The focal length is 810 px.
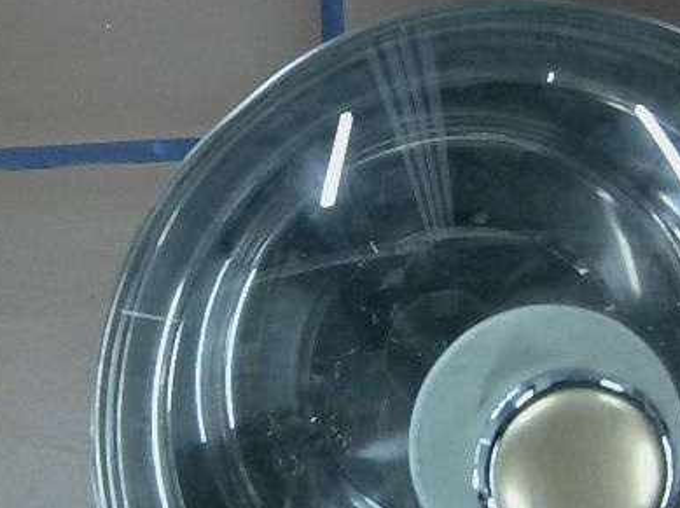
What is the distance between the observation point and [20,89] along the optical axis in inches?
14.23

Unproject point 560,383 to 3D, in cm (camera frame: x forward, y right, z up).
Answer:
(17.3, 4.8, -2.8)

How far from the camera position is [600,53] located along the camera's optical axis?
239 mm

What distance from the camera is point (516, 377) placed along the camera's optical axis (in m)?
0.187

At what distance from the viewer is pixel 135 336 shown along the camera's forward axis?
0.793 feet

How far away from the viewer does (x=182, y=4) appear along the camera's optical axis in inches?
14.20

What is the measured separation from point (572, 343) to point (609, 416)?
0.081 feet

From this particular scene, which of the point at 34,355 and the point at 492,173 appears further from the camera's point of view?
the point at 34,355

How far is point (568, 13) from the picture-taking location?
0.763 ft

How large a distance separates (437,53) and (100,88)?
0.177 metres

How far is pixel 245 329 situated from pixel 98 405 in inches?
2.21

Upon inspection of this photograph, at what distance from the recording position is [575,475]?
0.168 m

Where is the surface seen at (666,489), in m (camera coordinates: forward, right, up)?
(0.169, 0.071, -0.051)

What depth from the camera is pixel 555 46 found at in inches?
9.49

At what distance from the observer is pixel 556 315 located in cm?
19.3

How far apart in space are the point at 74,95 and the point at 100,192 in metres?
0.043

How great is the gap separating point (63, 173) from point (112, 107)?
0.036 m

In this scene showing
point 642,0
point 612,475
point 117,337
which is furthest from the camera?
point 642,0

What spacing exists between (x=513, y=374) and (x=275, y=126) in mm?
106

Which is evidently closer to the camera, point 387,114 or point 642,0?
point 387,114

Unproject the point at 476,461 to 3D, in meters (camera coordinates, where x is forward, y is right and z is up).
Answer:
(0.175, 0.030, -0.046)

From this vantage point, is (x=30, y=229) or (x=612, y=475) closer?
(x=612, y=475)

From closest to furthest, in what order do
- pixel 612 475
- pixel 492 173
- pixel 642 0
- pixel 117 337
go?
pixel 612 475 < pixel 117 337 < pixel 492 173 < pixel 642 0
